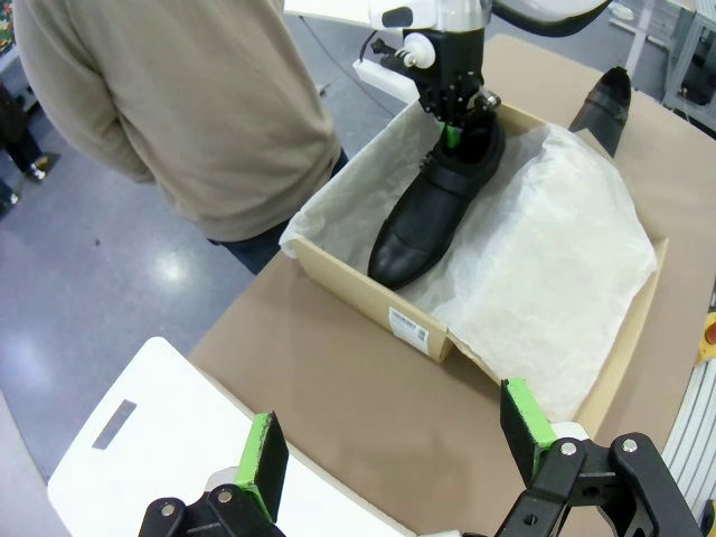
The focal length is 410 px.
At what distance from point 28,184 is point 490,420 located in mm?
3421

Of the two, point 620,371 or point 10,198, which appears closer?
point 620,371

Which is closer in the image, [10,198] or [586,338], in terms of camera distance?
[586,338]

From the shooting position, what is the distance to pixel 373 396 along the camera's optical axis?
476 mm

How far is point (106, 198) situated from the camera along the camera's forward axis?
6.799 feet

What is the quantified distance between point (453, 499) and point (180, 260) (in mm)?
1703

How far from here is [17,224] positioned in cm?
215.6

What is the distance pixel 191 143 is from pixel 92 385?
1595 millimetres

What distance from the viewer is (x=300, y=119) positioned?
64.4 cm

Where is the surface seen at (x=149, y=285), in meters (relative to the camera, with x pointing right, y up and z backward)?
(-0.988, -0.053, -1.750)

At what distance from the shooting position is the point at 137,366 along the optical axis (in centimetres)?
37.7

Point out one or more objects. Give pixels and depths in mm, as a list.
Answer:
- white box [169,449]: 455 mm

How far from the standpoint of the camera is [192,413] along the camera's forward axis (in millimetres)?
470

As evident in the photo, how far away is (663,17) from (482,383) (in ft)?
11.435

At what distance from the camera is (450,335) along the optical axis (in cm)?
37.5

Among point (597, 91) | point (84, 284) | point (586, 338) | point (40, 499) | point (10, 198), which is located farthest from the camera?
point (10, 198)

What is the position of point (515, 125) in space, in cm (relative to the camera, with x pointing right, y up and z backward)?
(22.4, 21.2, -52.4)

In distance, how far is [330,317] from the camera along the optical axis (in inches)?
20.81
